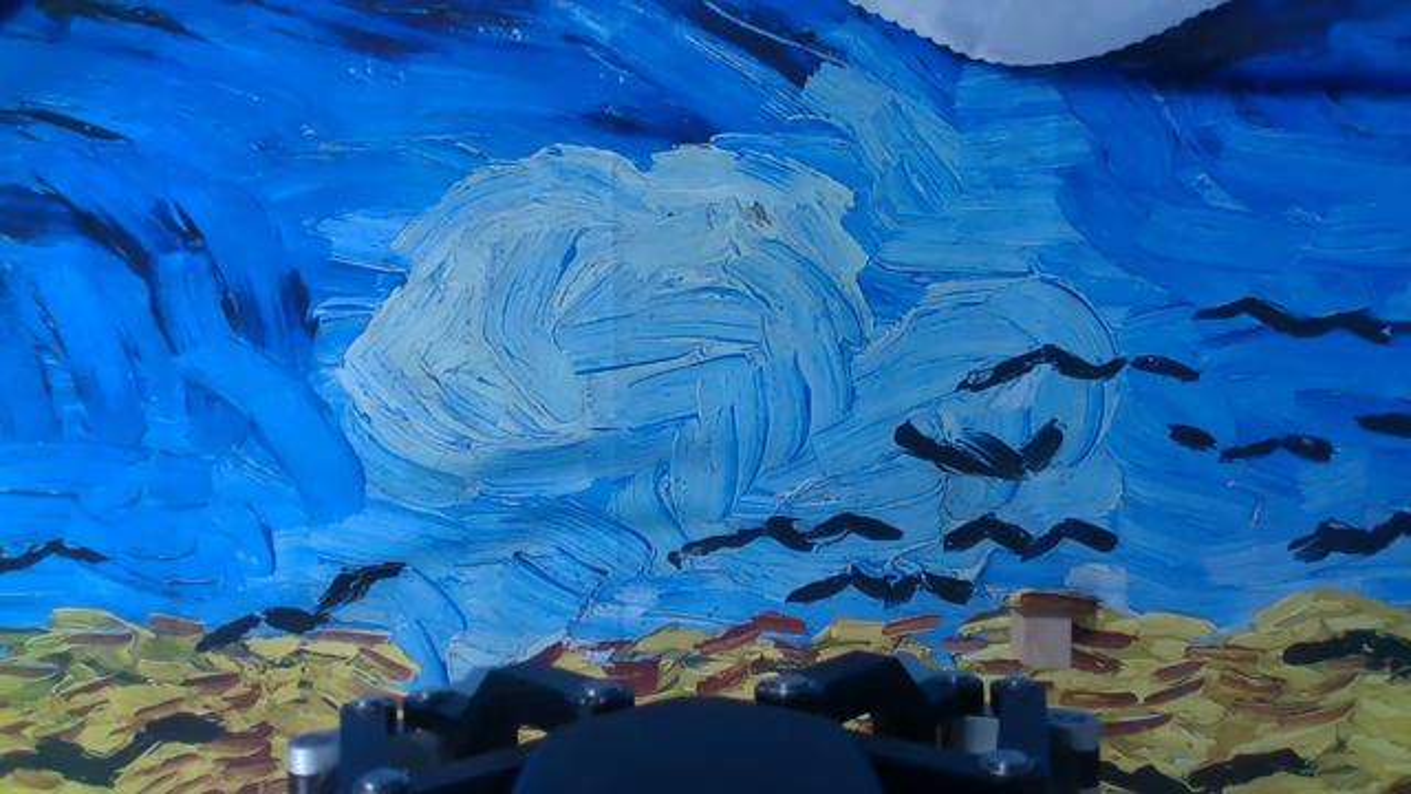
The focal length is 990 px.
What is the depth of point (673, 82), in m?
0.43
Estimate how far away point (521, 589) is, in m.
0.43
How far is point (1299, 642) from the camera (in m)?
0.43
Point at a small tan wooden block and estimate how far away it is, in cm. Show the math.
Pixel: (1041, 629)
Endpoints: (1040, 612), (1040, 667)
Span in the image = 667 − 612 = 55 px
Physical span ≈ 2.3 cm
Depth = focal length × physical span / span in the image = 990 × 2.3 / 55 = 41.4 cm
